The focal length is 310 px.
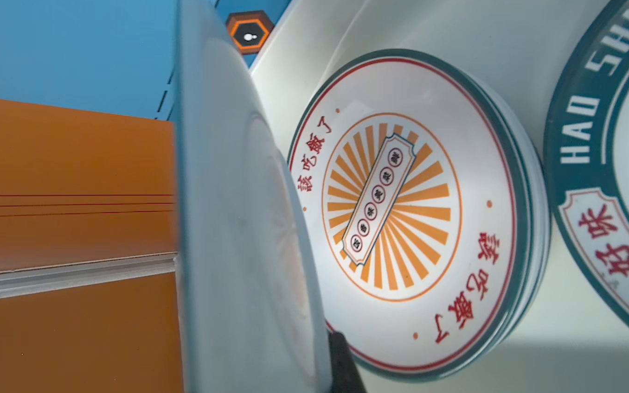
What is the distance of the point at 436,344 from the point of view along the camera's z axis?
189 mm

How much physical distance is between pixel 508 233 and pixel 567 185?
0.117ft

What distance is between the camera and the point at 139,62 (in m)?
0.251

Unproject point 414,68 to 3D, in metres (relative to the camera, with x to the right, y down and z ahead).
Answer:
(0.061, -0.073, 0.186)

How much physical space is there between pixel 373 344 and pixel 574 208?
0.468ft

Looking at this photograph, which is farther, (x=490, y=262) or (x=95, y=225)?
(x=95, y=225)

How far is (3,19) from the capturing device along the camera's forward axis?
19.3 centimetres

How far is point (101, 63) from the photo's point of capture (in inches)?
9.54

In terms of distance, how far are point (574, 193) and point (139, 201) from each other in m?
0.531

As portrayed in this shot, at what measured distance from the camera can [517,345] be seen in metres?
0.197

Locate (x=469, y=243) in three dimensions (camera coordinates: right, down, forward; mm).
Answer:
(85, 24, 177)

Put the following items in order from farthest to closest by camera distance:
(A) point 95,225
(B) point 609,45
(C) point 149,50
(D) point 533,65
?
1. (A) point 95,225
2. (C) point 149,50
3. (D) point 533,65
4. (B) point 609,45

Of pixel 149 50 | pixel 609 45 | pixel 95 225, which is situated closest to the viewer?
pixel 609 45

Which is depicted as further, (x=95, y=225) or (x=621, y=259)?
(x=95, y=225)

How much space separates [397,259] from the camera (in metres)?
0.218

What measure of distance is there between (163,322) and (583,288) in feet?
2.850

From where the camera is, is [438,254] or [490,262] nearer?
[490,262]

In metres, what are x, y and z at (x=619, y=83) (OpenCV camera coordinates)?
(0.138, -0.048, 0.142)

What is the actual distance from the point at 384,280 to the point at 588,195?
123 millimetres

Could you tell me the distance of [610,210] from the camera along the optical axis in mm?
147

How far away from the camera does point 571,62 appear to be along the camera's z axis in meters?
0.149

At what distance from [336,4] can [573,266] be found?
0.694ft

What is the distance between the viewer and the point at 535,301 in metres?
0.189
